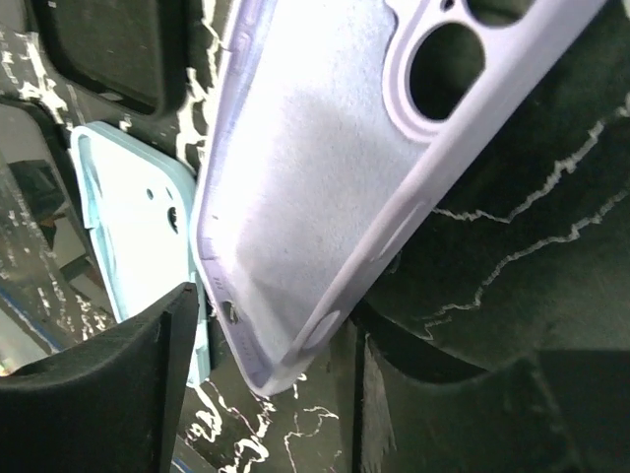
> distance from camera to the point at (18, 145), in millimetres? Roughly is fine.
Depth: 236 mm.
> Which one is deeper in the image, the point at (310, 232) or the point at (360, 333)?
Probably the point at (310, 232).
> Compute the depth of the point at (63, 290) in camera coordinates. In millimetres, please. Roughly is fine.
Close to 342 mm.
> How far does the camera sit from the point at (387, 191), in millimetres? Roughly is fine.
Looks like 102 mm.
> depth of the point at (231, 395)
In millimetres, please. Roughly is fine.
255 mm from the camera.
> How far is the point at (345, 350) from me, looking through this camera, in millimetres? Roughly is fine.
Looks like 116 mm.
